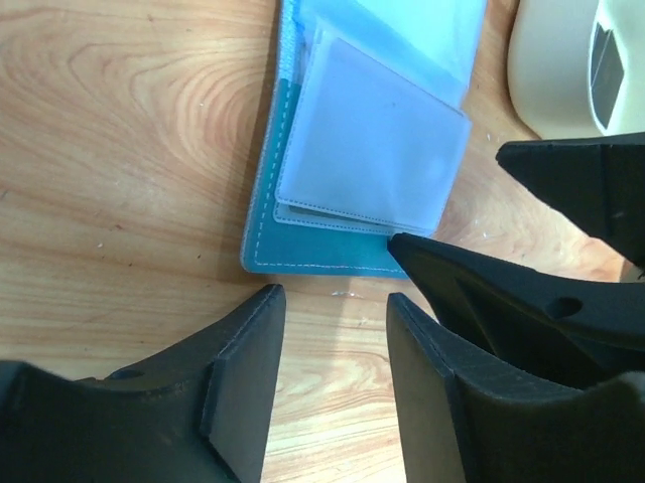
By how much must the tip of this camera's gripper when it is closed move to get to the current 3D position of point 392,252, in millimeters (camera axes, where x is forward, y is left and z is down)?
(26, -27, -16)

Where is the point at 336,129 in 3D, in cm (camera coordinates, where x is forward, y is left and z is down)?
(13.9, -0.4, -3.6)

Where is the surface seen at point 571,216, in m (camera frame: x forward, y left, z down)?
(0.200, -0.116, -0.012)

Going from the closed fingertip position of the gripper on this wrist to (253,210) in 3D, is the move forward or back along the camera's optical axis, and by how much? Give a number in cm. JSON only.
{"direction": "back", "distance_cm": 2.0}

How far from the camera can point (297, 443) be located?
0.17 meters

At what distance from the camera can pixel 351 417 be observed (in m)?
0.20

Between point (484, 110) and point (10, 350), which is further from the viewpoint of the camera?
point (484, 110)

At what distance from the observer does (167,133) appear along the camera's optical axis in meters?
0.12

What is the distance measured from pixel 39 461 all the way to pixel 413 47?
165 mm

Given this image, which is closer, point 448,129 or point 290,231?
point 290,231

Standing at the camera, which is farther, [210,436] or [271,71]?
[271,71]

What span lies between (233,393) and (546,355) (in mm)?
93

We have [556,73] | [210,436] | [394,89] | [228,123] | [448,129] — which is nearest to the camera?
[210,436]

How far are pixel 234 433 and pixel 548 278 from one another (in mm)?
96

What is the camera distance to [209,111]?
124 mm

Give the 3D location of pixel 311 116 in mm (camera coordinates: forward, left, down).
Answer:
(130, 3, -37)

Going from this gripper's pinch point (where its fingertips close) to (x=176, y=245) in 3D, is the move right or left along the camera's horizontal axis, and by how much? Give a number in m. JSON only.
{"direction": "left", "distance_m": 0.043}

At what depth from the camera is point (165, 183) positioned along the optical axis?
0.394 feet

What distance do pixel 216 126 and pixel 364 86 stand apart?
0.163 ft

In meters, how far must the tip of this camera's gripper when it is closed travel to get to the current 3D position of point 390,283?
0.06

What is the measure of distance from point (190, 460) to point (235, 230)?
0.07m

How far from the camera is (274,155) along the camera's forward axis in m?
0.13

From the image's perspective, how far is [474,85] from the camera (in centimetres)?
21.1

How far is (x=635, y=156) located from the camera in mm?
164

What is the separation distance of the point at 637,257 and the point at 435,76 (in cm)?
12.0

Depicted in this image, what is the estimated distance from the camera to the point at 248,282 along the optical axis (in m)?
0.14

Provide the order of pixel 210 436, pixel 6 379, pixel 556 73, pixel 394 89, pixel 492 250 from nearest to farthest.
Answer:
pixel 6 379 < pixel 210 436 < pixel 394 89 < pixel 556 73 < pixel 492 250
